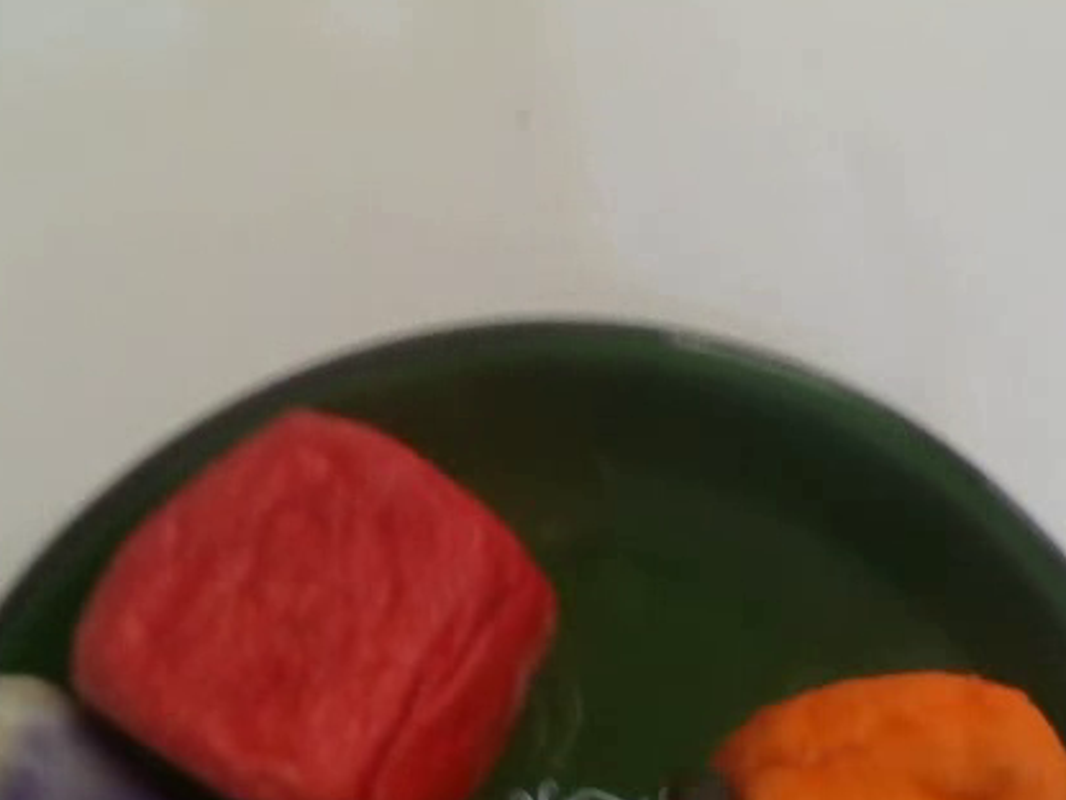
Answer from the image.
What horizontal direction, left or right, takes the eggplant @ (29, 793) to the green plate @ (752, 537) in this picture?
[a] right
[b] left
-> a
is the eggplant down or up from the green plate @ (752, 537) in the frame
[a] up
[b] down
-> b
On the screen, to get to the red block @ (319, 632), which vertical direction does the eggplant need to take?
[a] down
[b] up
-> b
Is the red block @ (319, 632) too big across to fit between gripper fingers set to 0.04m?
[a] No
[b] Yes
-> b
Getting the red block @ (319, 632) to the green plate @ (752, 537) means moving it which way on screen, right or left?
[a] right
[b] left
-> a
